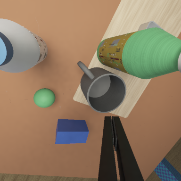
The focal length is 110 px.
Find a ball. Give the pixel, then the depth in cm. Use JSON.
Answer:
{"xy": [44, 97], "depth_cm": 21.9}

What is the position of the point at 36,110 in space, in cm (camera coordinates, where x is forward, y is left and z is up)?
(26.6, 13.1, -4.7)

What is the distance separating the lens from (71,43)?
233mm

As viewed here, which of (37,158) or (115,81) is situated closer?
(115,81)

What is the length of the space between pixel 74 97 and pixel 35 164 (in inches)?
9.35

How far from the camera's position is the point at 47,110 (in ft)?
0.90

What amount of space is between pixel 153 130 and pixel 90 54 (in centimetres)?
39.9

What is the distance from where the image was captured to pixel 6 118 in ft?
0.84

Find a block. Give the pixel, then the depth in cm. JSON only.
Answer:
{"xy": [71, 131], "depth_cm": 25.4}

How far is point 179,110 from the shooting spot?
0.42 metres

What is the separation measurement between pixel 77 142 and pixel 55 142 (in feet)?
0.17

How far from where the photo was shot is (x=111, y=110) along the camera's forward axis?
8.87 inches

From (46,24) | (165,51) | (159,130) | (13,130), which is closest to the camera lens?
(165,51)

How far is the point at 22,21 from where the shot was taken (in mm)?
202

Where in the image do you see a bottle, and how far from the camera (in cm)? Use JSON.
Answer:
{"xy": [158, 54], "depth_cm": 10.4}

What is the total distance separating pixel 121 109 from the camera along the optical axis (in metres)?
0.33

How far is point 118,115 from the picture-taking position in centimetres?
33.9

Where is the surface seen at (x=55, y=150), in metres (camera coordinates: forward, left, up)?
(0.324, 0.104, -0.178)

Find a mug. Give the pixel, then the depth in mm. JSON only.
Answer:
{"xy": [103, 88], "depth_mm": 286}

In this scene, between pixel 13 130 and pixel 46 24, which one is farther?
pixel 13 130

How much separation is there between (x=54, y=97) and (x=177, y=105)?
18.25 inches
